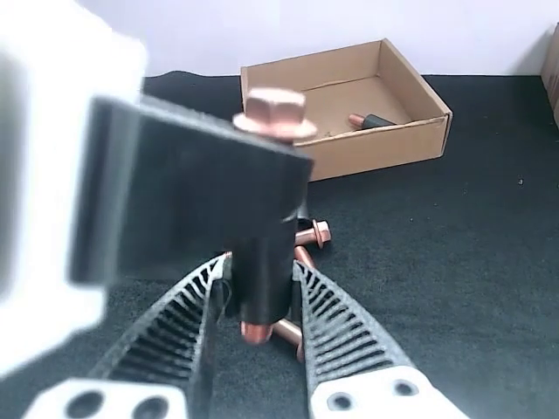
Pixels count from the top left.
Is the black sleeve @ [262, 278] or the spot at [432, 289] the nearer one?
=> The black sleeve @ [262, 278].
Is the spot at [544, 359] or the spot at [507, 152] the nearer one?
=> The spot at [544, 359].
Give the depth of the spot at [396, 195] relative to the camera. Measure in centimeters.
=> Around 32 cm.
